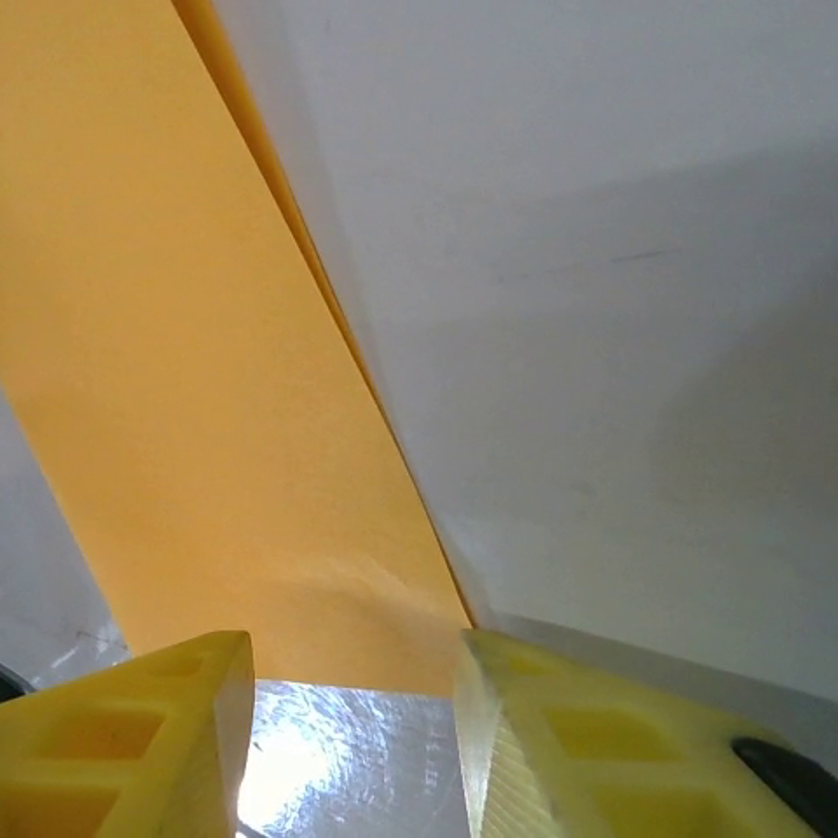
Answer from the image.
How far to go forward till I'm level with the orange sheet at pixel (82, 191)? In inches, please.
1.7 inches.
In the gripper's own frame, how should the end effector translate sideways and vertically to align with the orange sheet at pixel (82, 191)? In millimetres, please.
Left 43 millimetres; up 56 millimetres.
